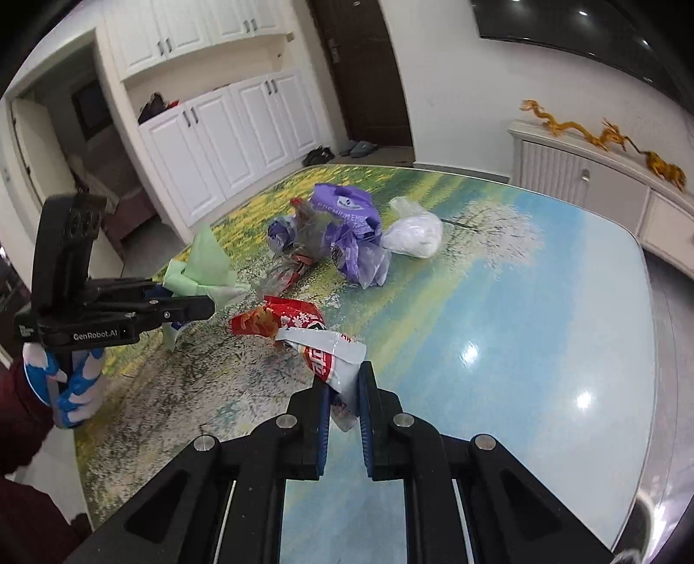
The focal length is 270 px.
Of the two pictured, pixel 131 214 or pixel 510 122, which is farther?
pixel 131 214

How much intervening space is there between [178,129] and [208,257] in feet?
5.953

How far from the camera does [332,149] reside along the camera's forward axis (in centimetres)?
217.5

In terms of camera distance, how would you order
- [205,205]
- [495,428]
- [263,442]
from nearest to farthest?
[263,442] → [495,428] → [205,205]

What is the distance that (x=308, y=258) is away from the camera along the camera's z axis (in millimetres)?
248

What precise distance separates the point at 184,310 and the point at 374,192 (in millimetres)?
268

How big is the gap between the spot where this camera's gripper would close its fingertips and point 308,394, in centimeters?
3.7

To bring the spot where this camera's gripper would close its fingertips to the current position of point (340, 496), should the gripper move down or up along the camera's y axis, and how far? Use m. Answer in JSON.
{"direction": "down", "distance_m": 0.062}

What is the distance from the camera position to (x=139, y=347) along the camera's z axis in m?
0.234

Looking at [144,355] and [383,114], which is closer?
[144,355]

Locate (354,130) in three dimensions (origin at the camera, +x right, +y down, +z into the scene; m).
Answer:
(0.108, -1.604, 2.117)

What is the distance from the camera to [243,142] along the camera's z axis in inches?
64.85

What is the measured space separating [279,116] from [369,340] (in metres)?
2.281

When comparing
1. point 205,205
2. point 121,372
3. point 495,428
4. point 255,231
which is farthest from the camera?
point 205,205

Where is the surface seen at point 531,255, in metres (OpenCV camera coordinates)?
(0.163, -0.041, 0.186)

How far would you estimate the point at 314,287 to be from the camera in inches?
8.79

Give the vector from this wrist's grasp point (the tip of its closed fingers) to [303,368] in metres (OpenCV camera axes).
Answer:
(-0.027, 0.007, 0.041)

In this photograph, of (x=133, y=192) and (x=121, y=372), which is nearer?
(x=121, y=372)

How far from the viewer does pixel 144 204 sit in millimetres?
2440

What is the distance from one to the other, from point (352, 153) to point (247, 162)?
0.843 metres

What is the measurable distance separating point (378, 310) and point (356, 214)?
7.1cm

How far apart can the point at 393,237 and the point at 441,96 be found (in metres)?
1.350

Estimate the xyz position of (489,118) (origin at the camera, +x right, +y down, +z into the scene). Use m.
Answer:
(0.702, -0.879, 0.905)

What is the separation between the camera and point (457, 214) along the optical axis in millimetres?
250

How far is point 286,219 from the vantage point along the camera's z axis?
0.264 meters

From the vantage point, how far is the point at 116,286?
0.169 metres

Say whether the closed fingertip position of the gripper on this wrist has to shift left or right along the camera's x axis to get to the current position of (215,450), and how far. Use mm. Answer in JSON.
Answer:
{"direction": "left", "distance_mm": 38}
